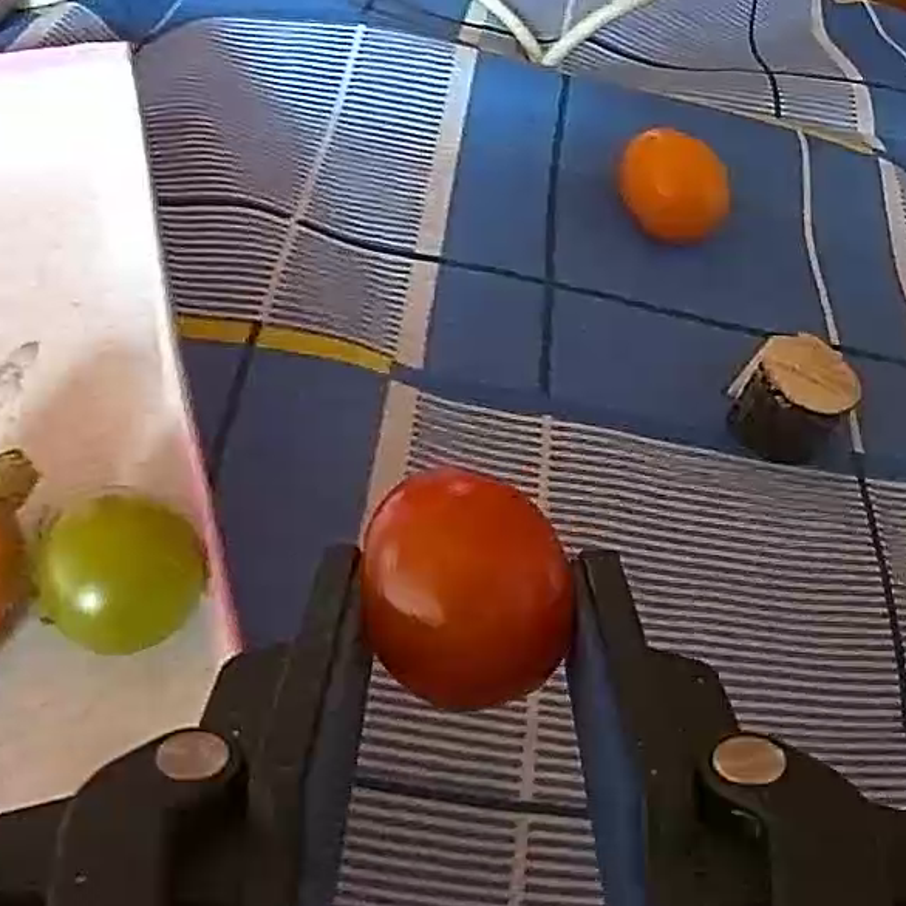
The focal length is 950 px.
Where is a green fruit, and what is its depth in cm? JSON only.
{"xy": [115, 563], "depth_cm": 16.3}
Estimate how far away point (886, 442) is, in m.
0.26
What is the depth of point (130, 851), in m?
0.07
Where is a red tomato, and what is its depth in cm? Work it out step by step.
Location: (467, 585)
Edges: (467, 472), (467, 708)
Span in the image = 708 - 472 = 236 px
Physical span ~ 2.9 cm
Distance = focal length * physical span / span in the image = 950 * 2.9 / 236 = 11.7 cm
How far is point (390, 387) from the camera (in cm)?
24.2
